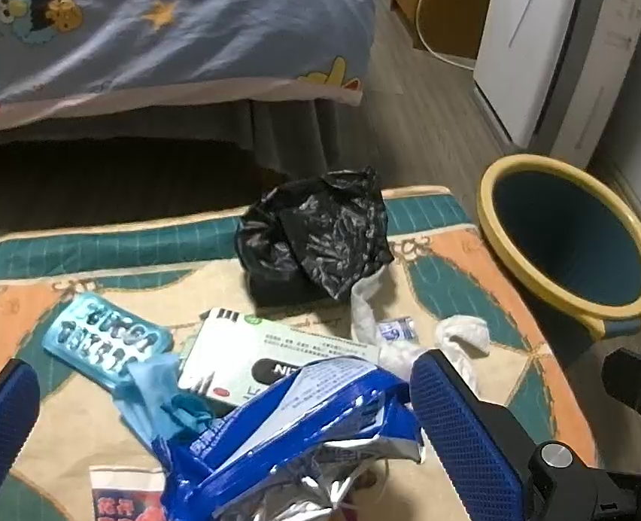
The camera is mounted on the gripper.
what is distance of the spot at (x=411, y=327) to the camera
Use cm. A rough figure will do. Number only. -> 39
what is distance of the spot at (x=444, y=230) to the camera
Use cm. A rough figure will do. Number only. -> 49
what is distance of the spot at (x=520, y=192) to the camera
Use cm. A rough figure will do. Number only. -> 57
what is distance of the spot at (x=275, y=373) to the camera
Use cm. A rough figure will do. Number only. -> 31
what is distance of the spot at (x=323, y=379) to the camera
Use cm. A rough figure will do. Number only. -> 25
